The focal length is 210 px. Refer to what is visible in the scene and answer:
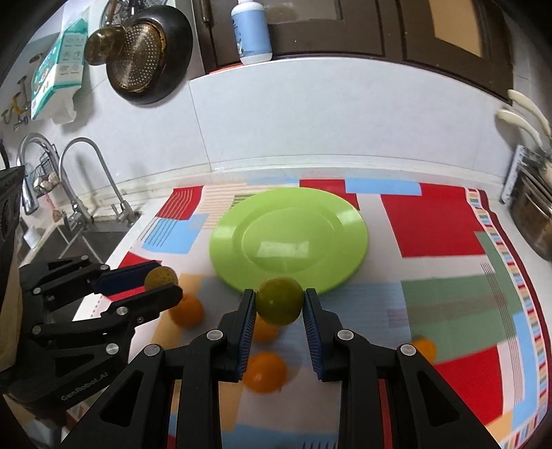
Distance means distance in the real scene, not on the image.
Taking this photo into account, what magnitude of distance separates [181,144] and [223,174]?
4.62 inches

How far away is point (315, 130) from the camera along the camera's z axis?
0.34m

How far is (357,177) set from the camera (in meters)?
0.37

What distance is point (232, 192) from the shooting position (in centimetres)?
40.6

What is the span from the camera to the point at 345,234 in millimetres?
278

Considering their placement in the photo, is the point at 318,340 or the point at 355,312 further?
the point at 355,312

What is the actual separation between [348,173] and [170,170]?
396 mm

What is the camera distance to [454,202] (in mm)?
309

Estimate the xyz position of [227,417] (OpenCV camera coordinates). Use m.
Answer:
(-0.048, 0.166, 0.140)

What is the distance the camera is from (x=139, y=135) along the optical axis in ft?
1.23

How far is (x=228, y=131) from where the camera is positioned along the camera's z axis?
14.25 inches

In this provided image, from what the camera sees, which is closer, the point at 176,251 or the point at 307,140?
the point at 176,251

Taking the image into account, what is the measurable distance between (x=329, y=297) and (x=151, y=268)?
18.2 cm

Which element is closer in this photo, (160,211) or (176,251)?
(176,251)

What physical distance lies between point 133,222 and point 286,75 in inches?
18.23

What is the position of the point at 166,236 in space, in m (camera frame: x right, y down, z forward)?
(-0.203, -0.002, 0.348)

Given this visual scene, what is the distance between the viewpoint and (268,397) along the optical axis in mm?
156

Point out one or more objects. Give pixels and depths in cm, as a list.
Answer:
- smooth green fruit (279,300): 10.9 cm
